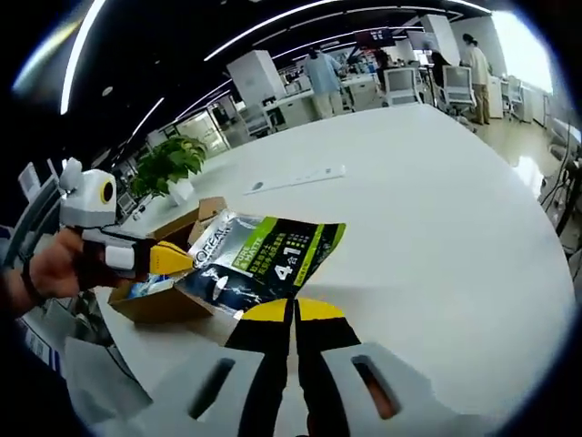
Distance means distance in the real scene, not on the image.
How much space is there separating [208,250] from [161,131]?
6.726m

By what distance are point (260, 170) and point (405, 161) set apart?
459 millimetres

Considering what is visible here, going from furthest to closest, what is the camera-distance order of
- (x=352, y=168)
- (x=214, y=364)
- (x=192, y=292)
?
(x=352, y=168) → (x=192, y=292) → (x=214, y=364)

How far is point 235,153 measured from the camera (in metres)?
1.017

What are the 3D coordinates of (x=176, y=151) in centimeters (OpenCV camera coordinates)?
(-45.2, -25.1, 62.8)

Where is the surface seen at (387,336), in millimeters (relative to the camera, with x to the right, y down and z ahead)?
(103, 130, 157)

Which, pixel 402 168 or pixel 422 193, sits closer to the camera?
pixel 422 193

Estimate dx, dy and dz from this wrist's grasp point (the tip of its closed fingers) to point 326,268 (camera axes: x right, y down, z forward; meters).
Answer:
(0.037, 0.019, 0.133)

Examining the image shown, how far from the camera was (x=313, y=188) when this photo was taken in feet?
1.402

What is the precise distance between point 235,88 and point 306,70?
3.697m

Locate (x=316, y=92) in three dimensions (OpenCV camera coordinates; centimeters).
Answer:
(34.8, -169.7, 224.4)

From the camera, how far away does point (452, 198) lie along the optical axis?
0.804 feet

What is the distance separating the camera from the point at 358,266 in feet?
0.791

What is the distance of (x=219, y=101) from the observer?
16.218 ft

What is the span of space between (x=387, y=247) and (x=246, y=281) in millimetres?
194

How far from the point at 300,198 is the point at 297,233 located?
241mm

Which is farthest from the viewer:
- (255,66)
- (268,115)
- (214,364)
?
(255,66)

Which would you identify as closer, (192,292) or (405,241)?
(192,292)

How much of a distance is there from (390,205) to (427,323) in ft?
0.677

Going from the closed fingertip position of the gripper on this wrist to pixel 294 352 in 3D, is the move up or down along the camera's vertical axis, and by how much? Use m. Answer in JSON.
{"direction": "down", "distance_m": 0.104}

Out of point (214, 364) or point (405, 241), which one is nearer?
point (214, 364)

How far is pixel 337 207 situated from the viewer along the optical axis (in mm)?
350

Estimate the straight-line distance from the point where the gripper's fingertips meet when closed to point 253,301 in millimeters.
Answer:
49

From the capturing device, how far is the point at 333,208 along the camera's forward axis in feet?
1.148

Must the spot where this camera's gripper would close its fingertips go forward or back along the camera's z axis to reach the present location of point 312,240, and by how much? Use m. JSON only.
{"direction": "forward", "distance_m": 0.049}

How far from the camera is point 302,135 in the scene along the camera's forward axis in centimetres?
78.8

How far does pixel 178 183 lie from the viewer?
730mm
